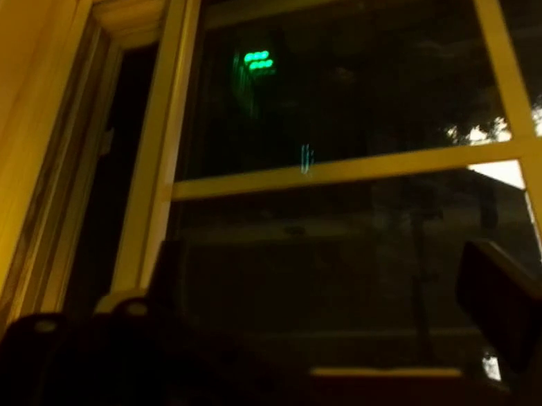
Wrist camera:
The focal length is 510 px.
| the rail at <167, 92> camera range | 0.47 m. |
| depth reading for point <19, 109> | 0.47 m. |
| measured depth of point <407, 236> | 0.35 m. |
